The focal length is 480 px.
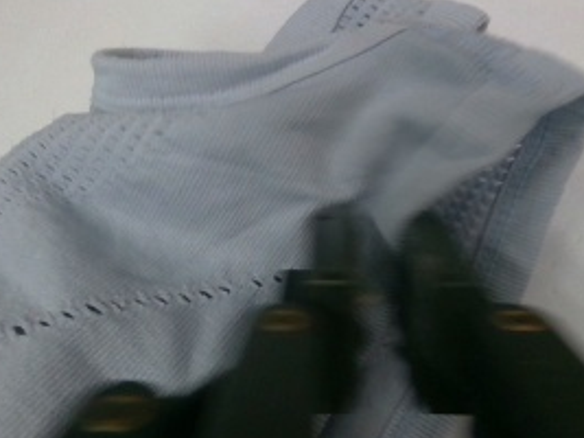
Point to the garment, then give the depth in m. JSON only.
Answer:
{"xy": [189, 178], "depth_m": 0.121}

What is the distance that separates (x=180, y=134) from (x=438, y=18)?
71mm

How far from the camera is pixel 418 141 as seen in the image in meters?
0.11

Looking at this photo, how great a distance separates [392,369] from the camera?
0.304 feet

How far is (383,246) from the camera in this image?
0.351 ft

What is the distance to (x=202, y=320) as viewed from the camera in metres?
0.10

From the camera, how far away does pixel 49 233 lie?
0.437 feet

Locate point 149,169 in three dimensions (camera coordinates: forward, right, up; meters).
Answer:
(0.130, -0.038, 0.013)

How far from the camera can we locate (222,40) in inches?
6.57

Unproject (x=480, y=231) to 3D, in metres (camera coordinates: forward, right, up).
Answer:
(0.113, 0.046, -0.003)

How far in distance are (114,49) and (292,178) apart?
3.77 inches

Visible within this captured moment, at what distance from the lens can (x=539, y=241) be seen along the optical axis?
0.11 meters

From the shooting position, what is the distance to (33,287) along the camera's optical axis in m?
0.13

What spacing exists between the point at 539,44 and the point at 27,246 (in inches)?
6.51

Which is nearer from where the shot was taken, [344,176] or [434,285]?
[434,285]

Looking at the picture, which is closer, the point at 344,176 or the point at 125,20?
the point at 344,176

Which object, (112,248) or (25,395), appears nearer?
(25,395)

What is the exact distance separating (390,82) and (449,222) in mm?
36
